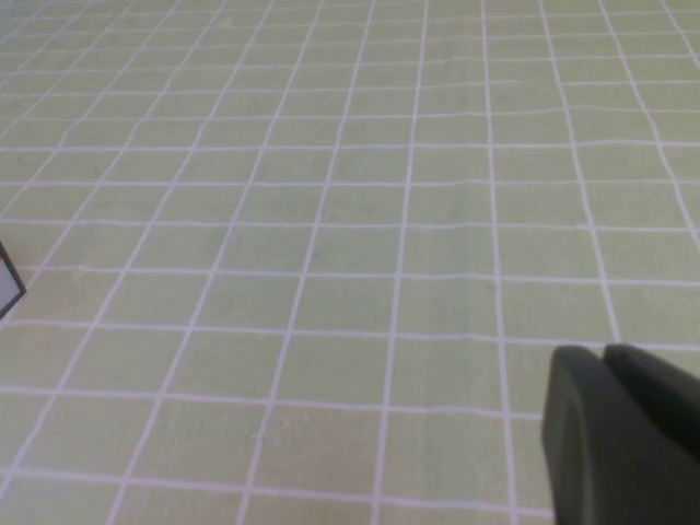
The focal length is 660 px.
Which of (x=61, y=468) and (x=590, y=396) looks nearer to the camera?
(x=590, y=396)

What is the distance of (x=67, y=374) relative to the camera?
1.027ft

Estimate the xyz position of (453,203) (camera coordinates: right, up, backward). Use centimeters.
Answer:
(6.2, 4.3, -39.0)

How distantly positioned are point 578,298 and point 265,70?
0.342 m

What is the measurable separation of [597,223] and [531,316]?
0.085m

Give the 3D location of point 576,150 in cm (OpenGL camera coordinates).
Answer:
(14.5, 8.0, -42.3)

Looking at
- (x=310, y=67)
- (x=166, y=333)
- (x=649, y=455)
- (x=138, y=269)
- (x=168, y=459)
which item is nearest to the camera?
(x=649, y=455)

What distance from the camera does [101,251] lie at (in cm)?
38.2

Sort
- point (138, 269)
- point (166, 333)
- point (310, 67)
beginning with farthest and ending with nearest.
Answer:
point (310, 67)
point (138, 269)
point (166, 333)

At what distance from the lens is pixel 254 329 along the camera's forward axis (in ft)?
1.065

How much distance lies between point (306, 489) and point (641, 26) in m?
0.492

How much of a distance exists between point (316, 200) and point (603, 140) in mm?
189

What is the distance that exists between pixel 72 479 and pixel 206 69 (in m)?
0.384

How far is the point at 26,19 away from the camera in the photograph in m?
0.680

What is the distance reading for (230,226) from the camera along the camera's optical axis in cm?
39.0

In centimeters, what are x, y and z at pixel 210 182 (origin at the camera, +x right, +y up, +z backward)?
(-8.9, 6.1, -42.9)

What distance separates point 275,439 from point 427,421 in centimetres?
6.4

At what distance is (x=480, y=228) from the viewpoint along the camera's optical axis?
37.1 cm

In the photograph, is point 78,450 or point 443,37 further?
point 443,37

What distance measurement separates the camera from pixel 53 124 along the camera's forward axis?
0.502 metres

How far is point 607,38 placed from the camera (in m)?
0.544

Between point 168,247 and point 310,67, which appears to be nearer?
point 168,247

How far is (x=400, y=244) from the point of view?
366 mm
